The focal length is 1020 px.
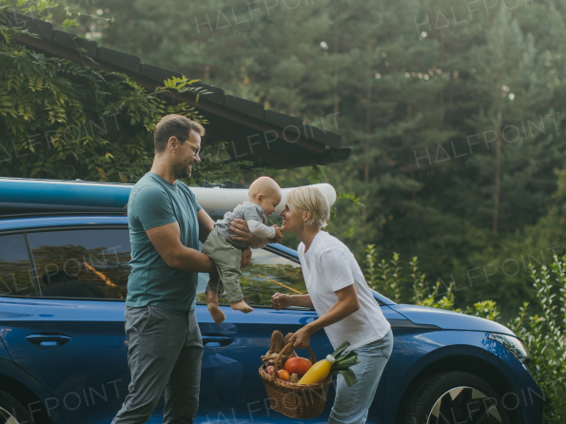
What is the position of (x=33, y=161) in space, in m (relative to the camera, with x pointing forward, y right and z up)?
(8.49, -2.11, 0.43)

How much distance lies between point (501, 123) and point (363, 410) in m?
39.7

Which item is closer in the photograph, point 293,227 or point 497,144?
point 293,227

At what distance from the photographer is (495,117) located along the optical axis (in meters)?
43.9

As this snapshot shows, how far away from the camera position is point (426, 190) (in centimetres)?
4422

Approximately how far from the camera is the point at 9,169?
8514mm

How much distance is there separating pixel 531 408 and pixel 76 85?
15.1ft

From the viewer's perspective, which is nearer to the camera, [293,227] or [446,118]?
[293,227]

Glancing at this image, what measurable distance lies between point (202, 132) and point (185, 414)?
1.51 meters

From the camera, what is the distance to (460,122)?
148ft

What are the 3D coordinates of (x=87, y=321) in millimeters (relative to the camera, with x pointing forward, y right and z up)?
(5432, -1056, -596)

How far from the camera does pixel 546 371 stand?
856 cm

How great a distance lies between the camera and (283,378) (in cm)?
531

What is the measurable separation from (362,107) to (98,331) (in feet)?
123

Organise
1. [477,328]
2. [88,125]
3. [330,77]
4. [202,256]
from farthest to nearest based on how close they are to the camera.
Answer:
1. [330,77]
2. [88,125]
3. [477,328]
4. [202,256]

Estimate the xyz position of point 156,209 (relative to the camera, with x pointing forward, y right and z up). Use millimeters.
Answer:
(5061, -634, 12)

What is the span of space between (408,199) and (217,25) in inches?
430

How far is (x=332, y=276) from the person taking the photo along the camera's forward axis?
537cm

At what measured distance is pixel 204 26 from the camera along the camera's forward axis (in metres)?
39.8

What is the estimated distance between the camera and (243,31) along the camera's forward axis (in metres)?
40.4

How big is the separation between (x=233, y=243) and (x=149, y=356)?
28.8 inches

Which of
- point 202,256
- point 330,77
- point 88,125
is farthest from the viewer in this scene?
point 330,77
